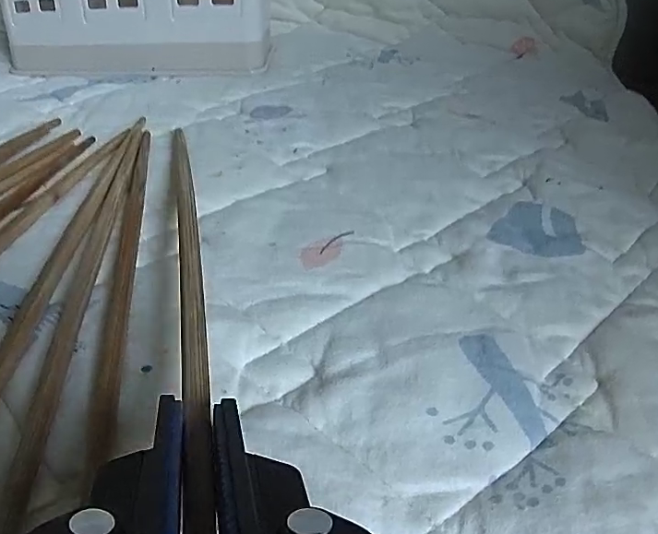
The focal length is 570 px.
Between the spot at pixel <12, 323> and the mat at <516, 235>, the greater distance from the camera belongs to the mat at <516, 235>.
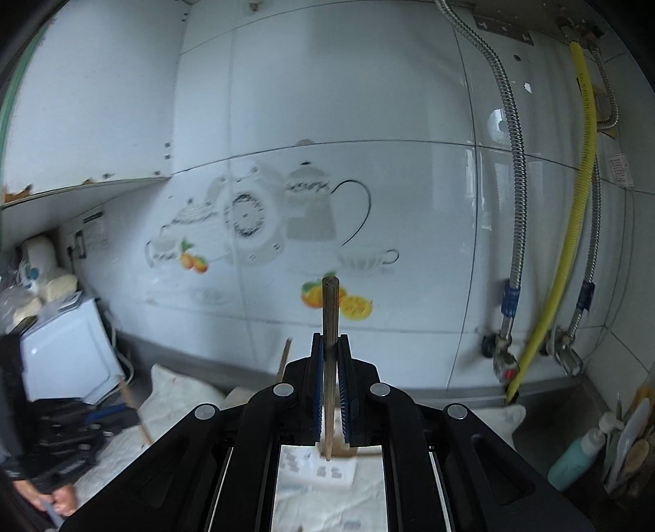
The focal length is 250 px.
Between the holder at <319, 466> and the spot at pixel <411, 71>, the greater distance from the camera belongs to the holder at <319, 466>.
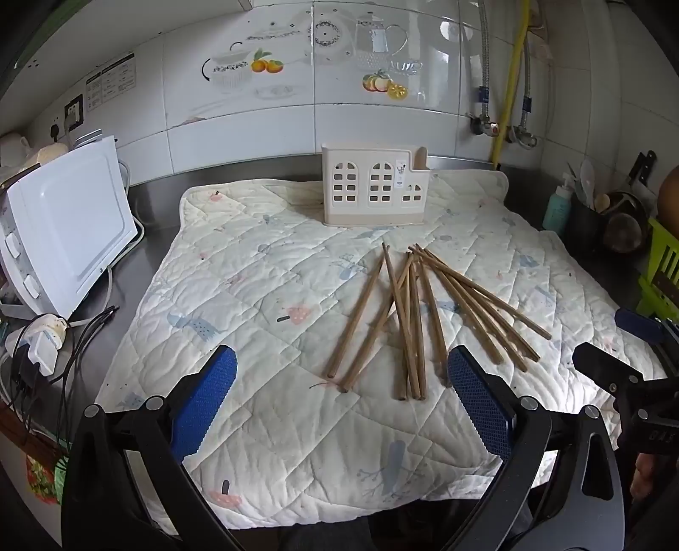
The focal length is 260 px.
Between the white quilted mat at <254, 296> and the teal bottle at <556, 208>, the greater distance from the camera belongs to the teal bottle.
